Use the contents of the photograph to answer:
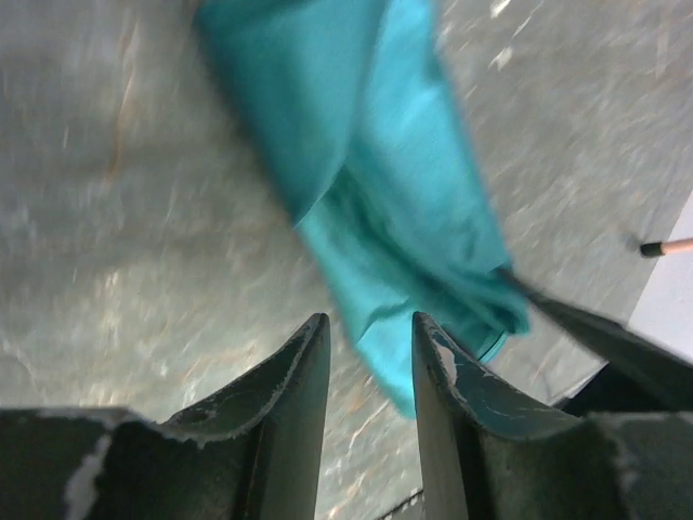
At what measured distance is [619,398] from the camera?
0.673ft

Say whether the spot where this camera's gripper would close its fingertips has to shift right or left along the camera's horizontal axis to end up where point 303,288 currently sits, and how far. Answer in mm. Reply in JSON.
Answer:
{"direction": "left", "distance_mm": 25}

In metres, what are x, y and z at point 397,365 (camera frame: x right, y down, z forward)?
(0.029, 0.059, 0.262)

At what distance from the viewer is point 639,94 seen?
360 millimetres

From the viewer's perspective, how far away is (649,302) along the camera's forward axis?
0.714m

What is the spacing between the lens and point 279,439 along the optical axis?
0.232 ft

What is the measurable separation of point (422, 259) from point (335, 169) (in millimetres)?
83

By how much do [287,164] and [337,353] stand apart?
11.2cm

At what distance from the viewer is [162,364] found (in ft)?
0.558

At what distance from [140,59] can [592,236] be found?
414mm

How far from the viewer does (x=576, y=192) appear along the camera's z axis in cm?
35.4

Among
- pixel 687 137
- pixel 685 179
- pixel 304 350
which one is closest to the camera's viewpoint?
pixel 304 350

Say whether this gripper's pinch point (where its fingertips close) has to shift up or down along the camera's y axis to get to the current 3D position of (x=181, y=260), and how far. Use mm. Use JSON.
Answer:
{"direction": "up", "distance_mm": 19}

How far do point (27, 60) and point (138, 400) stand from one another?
11.2 cm

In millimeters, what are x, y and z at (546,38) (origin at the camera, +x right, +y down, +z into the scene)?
(107, -118, 243)

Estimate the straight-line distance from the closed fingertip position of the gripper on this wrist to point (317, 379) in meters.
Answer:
0.039

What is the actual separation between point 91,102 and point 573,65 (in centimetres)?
26.3

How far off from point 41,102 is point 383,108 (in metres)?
0.110

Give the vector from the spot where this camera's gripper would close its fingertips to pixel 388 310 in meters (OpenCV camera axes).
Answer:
(0.014, 0.006, 0.087)

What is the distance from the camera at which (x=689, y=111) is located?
469 mm

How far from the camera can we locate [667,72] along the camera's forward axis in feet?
1.246

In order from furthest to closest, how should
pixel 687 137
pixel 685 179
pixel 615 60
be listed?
pixel 685 179
pixel 687 137
pixel 615 60

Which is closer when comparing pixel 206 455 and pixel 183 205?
pixel 206 455

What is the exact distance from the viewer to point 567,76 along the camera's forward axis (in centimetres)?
27.4

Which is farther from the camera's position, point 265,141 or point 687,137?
point 687,137

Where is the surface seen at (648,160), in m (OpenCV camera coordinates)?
(0.299, -0.098, 0.444)

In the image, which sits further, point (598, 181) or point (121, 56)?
point (598, 181)
